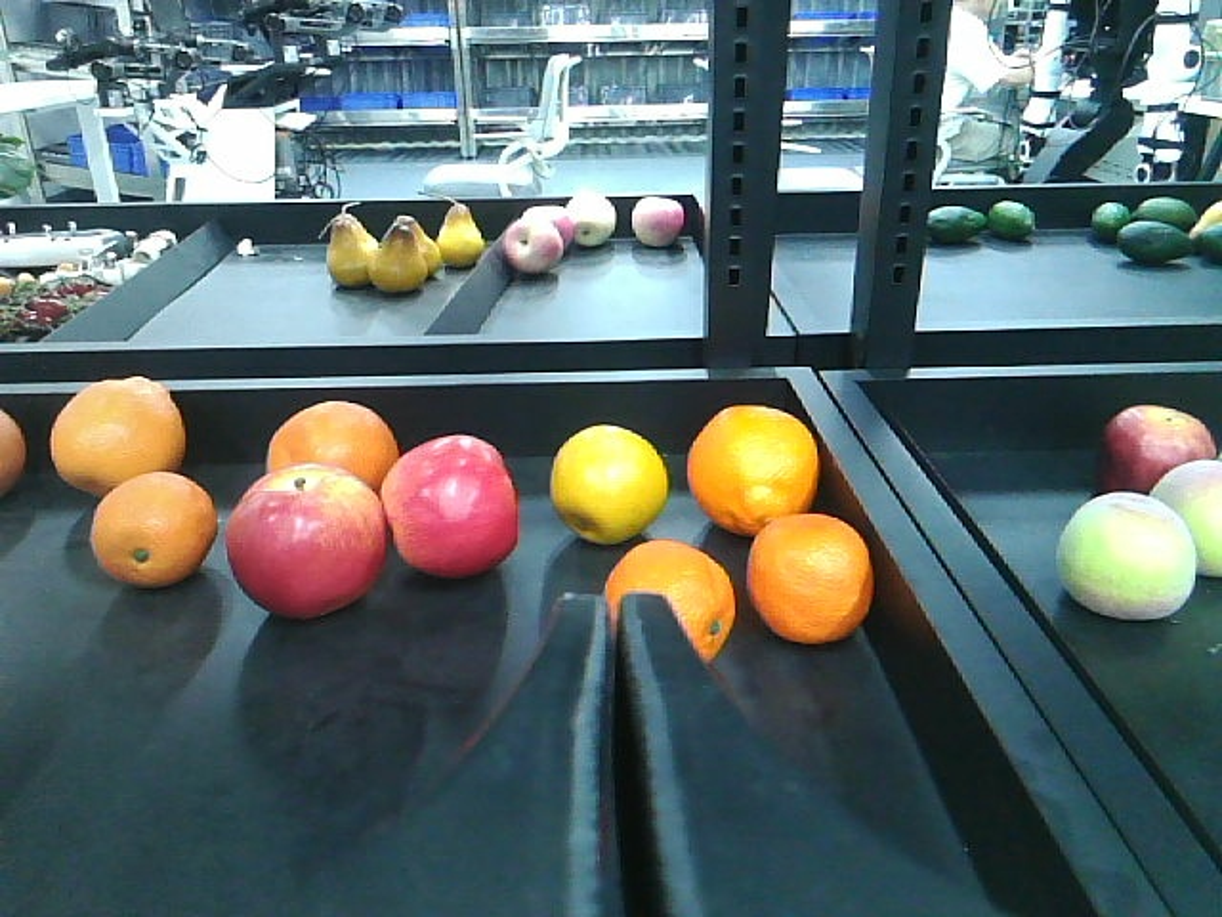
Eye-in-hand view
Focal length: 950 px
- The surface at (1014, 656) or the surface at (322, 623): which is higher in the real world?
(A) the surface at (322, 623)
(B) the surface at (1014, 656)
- (B) the surface at (1014, 656)
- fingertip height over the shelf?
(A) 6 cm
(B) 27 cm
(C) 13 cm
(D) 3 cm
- (B) 27 cm
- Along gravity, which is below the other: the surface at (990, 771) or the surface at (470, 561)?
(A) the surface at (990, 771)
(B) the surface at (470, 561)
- (B) the surface at (470, 561)
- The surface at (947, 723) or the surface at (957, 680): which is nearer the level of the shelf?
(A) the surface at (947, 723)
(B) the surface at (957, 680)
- (A) the surface at (947, 723)
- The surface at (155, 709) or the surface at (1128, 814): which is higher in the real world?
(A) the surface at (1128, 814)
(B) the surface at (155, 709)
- (A) the surface at (1128, 814)
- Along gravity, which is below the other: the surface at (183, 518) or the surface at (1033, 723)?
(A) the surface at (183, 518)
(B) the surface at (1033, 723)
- (A) the surface at (183, 518)
